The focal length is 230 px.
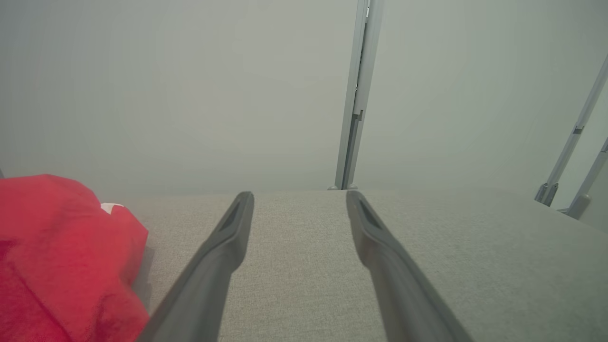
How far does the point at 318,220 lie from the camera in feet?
1.205

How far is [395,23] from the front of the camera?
64.0 cm

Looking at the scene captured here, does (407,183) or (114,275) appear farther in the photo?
(407,183)

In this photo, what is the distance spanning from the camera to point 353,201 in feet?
0.325

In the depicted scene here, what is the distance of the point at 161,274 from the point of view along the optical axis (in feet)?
0.821

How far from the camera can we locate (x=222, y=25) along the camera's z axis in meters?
0.554

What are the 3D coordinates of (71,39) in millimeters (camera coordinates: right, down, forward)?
(-530, -323, 491)

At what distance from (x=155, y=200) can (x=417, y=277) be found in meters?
0.446

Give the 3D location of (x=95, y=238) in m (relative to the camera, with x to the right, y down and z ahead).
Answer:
(-0.161, 0.044, 0.173)

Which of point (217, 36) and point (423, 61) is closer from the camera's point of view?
point (217, 36)

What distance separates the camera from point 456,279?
0.280 metres

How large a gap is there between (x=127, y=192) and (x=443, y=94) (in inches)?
39.80

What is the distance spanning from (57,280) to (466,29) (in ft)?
3.254

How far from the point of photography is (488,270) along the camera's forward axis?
0.305 metres

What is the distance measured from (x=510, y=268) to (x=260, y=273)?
341mm

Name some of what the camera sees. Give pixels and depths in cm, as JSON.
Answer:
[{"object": "garment", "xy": [61, 256], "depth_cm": 14.5}]

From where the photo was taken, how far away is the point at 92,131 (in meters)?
0.575

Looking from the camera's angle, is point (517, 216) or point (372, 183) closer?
point (517, 216)
